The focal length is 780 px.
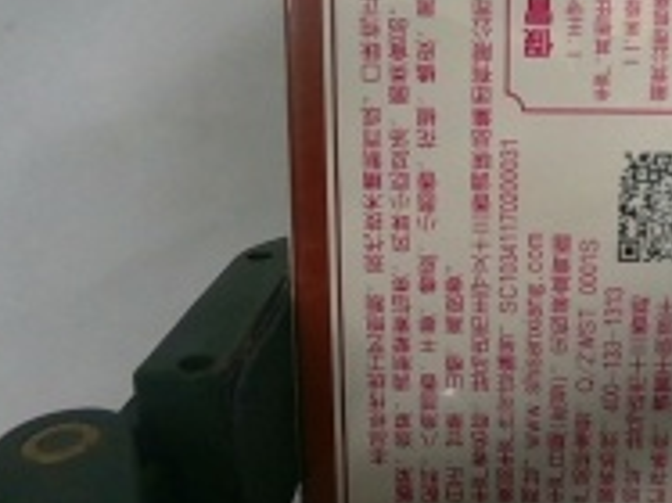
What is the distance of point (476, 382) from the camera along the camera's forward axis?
0.081m

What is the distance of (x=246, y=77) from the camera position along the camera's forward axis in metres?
0.113

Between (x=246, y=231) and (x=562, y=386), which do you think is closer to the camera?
(x=562, y=386)

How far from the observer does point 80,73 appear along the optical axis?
0.384ft

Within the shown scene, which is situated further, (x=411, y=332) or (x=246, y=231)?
(x=246, y=231)

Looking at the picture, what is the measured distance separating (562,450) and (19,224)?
84 millimetres

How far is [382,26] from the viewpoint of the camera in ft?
0.253

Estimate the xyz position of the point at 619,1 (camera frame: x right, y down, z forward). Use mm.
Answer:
(27, -24, 71)

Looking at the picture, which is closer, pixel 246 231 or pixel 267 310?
pixel 267 310

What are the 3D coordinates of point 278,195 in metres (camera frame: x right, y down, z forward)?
(-0.008, -0.008, 0.114)

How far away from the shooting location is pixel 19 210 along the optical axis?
121 millimetres

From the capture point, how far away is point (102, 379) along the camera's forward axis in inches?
4.80

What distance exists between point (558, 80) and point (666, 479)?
0.142ft

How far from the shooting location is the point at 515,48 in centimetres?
7.5

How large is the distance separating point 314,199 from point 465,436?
1.17 inches

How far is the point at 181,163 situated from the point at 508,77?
0.184ft

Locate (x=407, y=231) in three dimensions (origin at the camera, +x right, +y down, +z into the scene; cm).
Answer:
(0.8, -0.2, 8.0)

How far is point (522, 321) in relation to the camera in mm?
79

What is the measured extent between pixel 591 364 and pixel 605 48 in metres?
0.032

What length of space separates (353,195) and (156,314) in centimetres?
4.9

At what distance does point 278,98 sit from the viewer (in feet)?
0.368
